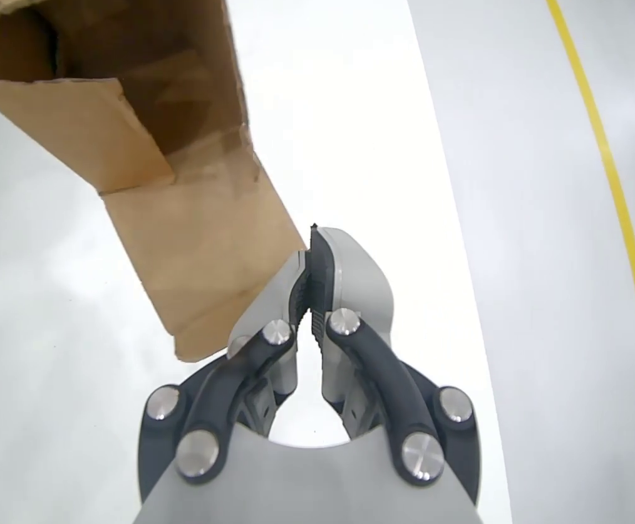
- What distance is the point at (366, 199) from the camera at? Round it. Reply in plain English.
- The camera is 36 cm from the point at (366, 199).
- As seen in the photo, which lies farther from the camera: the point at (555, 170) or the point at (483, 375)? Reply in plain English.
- The more distant is the point at (555, 170).
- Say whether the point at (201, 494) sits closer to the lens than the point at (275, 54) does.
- yep
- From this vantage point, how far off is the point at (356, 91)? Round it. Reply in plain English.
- The camera is 37 cm from the point at (356, 91).
